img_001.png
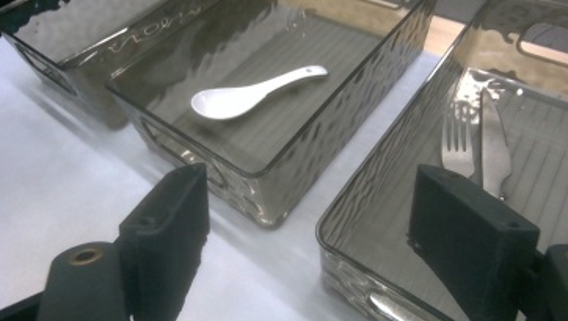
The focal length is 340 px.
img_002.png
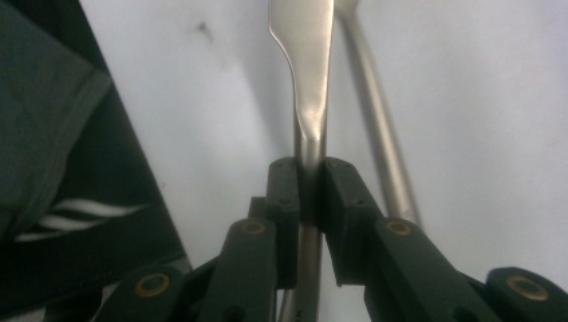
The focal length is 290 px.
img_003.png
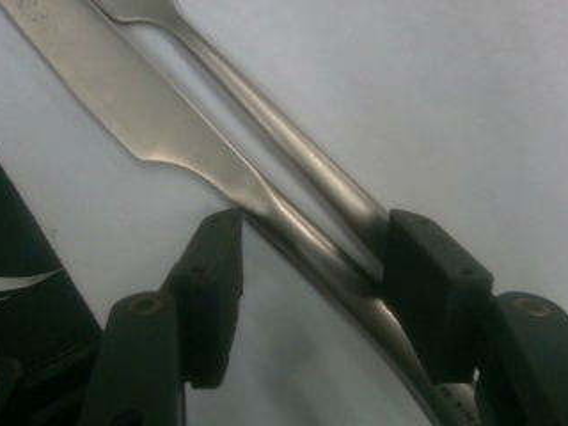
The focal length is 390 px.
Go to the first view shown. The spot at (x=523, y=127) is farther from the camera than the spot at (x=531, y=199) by 39 millimeters.
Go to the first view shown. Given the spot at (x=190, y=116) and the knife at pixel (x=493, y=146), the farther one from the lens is the spot at (x=190, y=116).
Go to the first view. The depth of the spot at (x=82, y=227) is 266 millimeters.
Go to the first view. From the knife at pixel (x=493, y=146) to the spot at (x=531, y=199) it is 50 millimeters.
